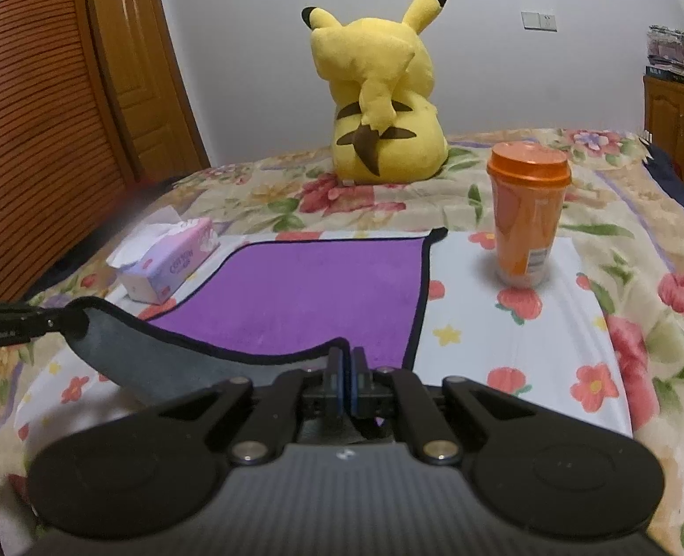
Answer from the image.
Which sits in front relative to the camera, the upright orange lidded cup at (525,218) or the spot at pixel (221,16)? The upright orange lidded cup at (525,218).
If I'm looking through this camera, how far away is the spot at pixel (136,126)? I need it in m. 1.29 m.
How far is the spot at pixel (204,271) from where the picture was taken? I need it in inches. 18 in.
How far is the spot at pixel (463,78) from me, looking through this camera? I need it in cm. 121 cm.
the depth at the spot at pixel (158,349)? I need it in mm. 196 mm.
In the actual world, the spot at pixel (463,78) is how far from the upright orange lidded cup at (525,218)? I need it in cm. 134 cm.
